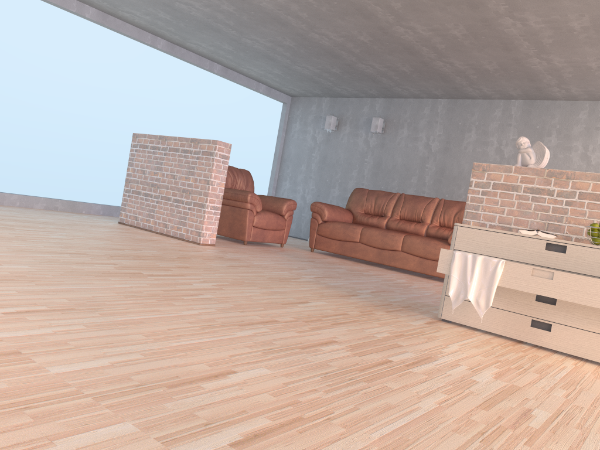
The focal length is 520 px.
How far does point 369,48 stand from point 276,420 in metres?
5.36

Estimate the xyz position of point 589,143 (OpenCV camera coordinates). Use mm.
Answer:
(3596, -1014, 6449)

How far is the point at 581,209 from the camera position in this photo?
319 cm

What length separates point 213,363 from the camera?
1.67 metres

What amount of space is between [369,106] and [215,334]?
6.92 m

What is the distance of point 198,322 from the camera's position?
7.07ft

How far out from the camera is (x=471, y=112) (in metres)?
7.37

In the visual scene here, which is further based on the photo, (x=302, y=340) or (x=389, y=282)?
(x=389, y=282)

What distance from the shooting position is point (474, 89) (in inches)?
270

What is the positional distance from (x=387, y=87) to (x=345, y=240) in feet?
8.35

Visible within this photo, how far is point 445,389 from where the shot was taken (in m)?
1.83

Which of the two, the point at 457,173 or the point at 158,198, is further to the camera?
the point at 457,173

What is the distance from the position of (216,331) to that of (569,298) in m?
1.76

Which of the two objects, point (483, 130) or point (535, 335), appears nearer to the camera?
point (535, 335)

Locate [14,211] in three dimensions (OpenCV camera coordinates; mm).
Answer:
(-2908, -134, 5291)

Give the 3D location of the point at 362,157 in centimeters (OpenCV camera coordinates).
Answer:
(101, -109, 838)

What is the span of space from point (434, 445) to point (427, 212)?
5409 millimetres

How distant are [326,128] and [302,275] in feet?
16.1

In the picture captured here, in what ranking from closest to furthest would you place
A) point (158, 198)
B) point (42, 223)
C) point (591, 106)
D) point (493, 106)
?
1. point (42, 223)
2. point (158, 198)
3. point (591, 106)
4. point (493, 106)

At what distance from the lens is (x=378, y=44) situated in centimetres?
575

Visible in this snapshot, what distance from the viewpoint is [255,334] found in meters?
2.12

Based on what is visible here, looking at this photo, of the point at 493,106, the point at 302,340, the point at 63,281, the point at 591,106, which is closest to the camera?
the point at 302,340

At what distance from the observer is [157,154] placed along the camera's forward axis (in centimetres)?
568
